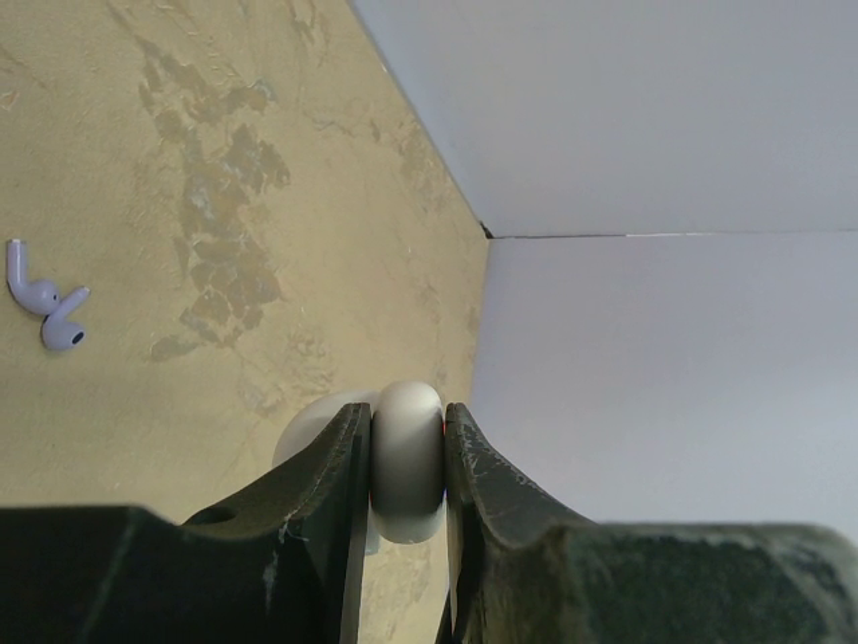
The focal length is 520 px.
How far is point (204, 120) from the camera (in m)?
0.31
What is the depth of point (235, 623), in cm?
4.9
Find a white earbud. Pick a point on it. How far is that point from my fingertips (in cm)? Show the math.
Where the fingertips would meet: pixel (406, 414), depth ≈ 14.8 cm
White earbud: pixel (60, 334), depth ≈ 22.9 cm
Ahead = object depth - fingertip depth = 22.9 - 14.8 = 8.1 cm
Right of the fingertips ≈ -15.8 cm
Down from the fingertips ≈ -2.1 cm
Straight-line distance = √(ahead² + right² + down²) = √(8.1² + (-15.8)² + (-2.1)²) = 17.9 cm
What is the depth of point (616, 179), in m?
0.70
